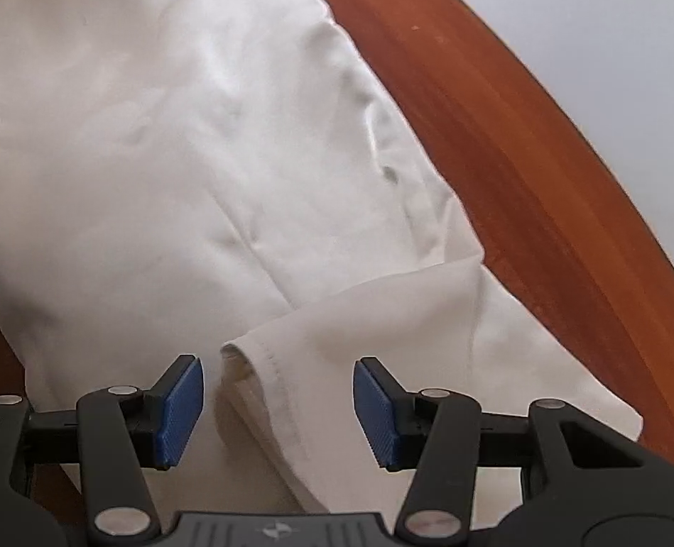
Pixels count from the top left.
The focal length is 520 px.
In camera coordinates, the point at (435, 62) has a depth of 35 centimetres.
Between the point at (435, 62) and the point at (578, 220), the distance is 15 centimetres.
The scene depth at the point at (533, 150) is 34 centimetres.
